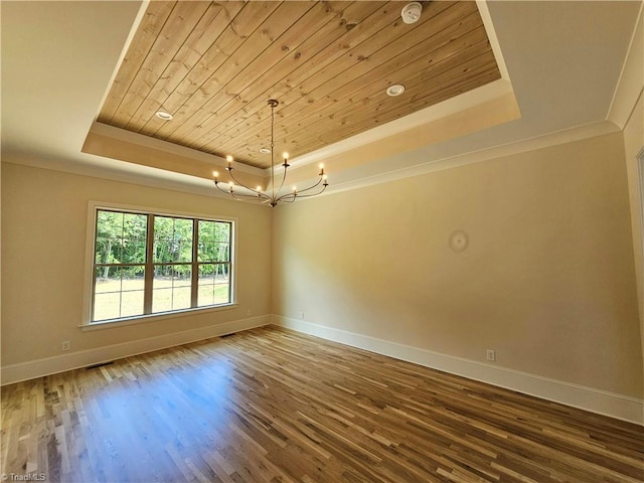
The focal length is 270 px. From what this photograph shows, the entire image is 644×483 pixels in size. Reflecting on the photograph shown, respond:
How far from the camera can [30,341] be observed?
3.31m

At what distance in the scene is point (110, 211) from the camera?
4016 mm

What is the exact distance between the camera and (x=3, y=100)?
204 cm

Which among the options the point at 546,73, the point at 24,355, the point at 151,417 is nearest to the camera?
the point at 546,73

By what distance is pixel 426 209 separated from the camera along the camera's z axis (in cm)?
374

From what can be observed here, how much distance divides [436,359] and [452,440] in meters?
1.46

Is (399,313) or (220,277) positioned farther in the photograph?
(220,277)

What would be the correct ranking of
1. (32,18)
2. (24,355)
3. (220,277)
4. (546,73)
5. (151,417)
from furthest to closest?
(220,277)
(24,355)
(151,417)
(546,73)
(32,18)

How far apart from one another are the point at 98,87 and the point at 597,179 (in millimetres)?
4330

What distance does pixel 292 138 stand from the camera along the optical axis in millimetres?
3641

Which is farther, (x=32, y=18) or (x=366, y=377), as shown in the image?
(x=366, y=377)

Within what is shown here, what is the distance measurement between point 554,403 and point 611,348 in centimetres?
74

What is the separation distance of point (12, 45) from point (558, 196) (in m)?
4.40

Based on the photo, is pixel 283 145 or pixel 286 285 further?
pixel 286 285

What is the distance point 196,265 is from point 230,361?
1955 millimetres

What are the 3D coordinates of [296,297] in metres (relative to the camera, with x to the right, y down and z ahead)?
(-0.52, 1.12, 5.47)

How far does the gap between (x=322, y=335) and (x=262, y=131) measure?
3.52 m

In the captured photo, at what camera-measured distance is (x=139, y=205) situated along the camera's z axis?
4207 millimetres

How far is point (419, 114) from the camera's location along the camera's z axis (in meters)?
3.00

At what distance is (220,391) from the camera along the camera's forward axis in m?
2.98

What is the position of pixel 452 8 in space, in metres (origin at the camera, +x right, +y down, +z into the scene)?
(0.80, -1.44, 1.67)

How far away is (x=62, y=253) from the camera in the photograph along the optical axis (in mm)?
3545

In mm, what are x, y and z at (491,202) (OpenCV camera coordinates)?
(2003, -458, 3207)
